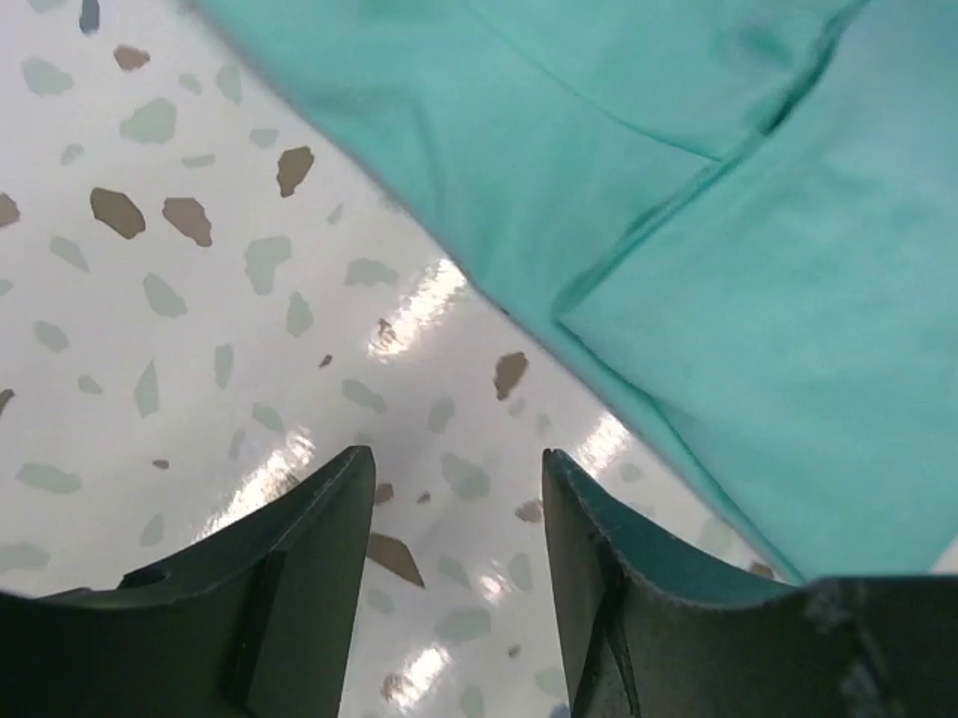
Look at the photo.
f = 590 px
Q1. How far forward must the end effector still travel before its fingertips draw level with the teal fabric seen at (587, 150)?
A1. 13.3 centimetres in the pointing direction.

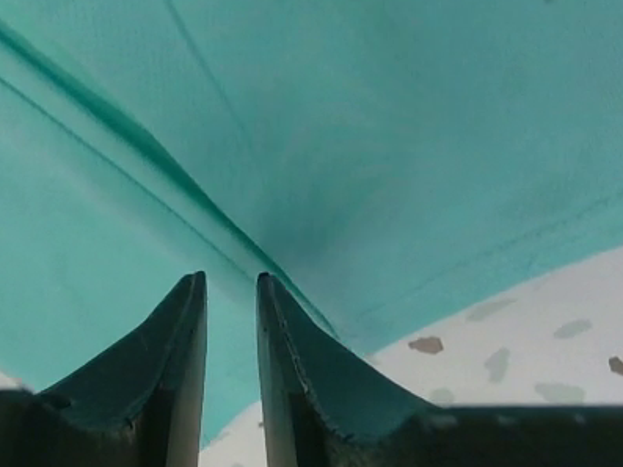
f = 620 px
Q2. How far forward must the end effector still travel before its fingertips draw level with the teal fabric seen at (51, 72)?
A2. 3.7 centimetres in the pointing direction.

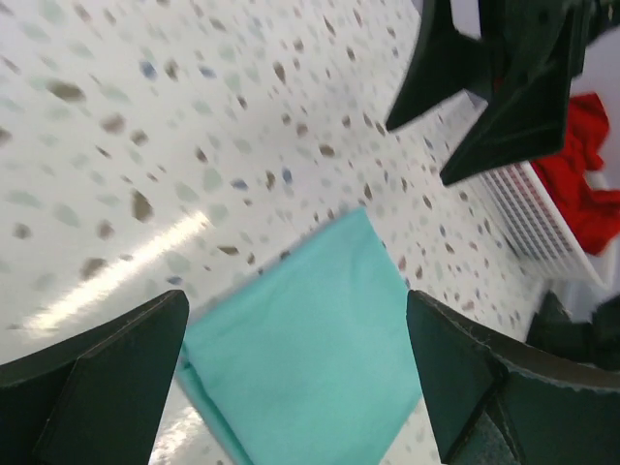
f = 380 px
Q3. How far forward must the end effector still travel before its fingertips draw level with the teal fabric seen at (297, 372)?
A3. 5.2 centimetres in the pointing direction.

